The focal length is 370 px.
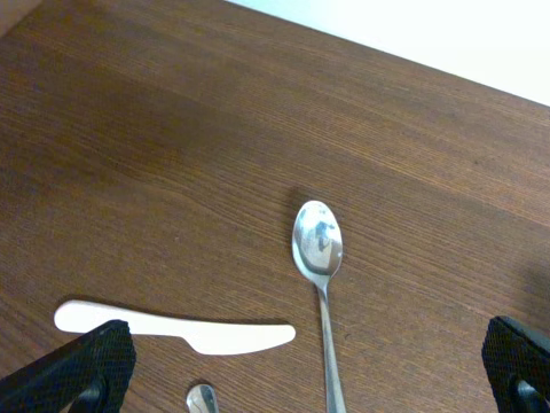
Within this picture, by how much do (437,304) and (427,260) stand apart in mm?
36

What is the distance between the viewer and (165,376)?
0.27 meters

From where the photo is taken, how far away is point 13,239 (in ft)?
1.07

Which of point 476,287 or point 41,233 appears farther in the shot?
point 41,233

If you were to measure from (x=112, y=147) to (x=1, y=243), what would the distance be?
11.8 cm

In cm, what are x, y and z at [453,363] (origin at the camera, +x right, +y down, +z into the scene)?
(13.4, 11.8, 26.6)

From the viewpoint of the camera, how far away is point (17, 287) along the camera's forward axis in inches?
12.11

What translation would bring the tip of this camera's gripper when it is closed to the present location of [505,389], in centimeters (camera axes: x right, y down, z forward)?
(4.5, 0.9, -1.4)

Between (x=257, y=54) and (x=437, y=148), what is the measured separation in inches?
8.58

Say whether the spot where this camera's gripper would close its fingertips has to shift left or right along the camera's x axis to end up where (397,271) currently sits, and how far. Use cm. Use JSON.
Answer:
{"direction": "right", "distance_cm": 9.2}

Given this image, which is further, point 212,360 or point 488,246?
point 488,246

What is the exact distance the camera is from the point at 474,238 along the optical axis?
0.31m

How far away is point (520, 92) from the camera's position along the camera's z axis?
37.6 centimetres

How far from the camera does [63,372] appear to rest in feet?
0.24

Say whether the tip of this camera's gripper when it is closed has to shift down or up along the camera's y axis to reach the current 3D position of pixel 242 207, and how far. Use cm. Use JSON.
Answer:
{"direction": "up", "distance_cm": 3.3}

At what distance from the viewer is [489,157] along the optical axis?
1.127 ft

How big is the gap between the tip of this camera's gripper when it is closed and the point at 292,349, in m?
0.20

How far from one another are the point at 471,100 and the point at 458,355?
0.852 feet

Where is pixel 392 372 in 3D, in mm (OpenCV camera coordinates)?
(87, 122, 266)

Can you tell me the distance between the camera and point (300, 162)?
349mm

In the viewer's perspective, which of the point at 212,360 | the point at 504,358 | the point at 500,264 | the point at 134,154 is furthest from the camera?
the point at 134,154

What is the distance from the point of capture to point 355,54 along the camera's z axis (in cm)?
40.9

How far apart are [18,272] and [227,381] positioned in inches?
7.39

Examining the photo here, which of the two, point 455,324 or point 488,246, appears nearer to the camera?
point 455,324

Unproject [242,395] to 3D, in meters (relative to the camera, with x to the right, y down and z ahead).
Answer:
(-0.023, 0.134, 0.266)

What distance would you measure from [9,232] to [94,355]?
11.99 inches

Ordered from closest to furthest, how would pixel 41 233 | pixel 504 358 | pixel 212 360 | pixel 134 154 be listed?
pixel 504 358 < pixel 212 360 < pixel 41 233 < pixel 134 154
